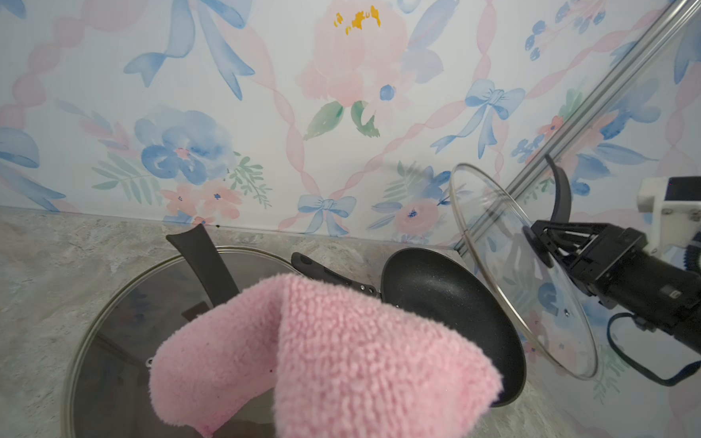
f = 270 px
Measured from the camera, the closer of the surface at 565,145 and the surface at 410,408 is the surface at 410,408.
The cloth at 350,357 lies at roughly 2.1 inches from the camera.
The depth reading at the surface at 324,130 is 20.4 inches.
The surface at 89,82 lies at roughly 14.0 inches from the camera.
